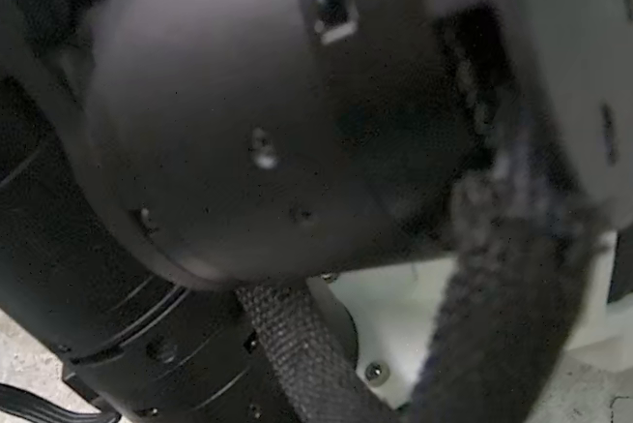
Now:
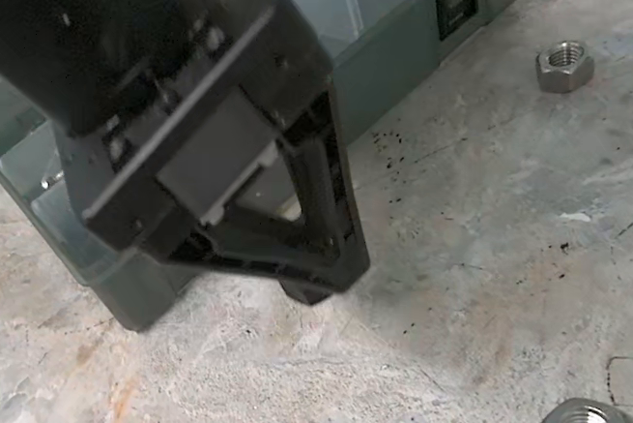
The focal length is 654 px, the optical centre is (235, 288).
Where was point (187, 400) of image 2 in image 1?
out of view
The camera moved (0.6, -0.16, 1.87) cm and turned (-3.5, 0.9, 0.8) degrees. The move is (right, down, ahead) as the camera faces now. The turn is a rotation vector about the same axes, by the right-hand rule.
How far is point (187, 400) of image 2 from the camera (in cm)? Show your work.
In image 1: out of view, so can't triangulate
Depth ≈ 29.2 cm
